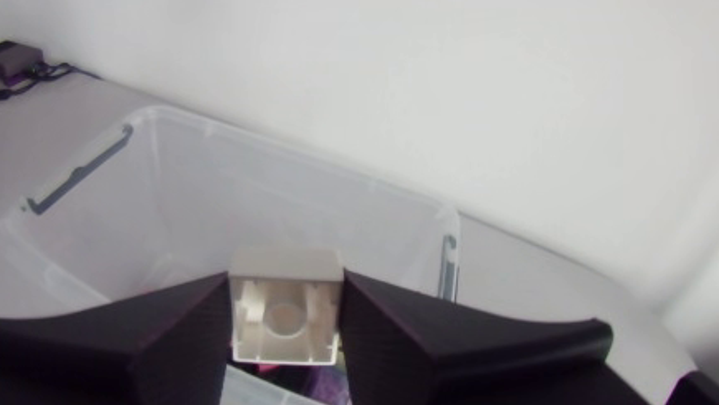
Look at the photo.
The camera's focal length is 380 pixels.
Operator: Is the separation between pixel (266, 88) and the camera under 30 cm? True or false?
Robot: false
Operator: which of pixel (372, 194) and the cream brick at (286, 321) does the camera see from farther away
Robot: pixel (372, 194)
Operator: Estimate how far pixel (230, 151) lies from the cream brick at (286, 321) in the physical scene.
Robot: 22.4 cm
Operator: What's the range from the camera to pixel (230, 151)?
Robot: 29.1 cm
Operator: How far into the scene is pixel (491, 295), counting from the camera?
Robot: 46.5 cm
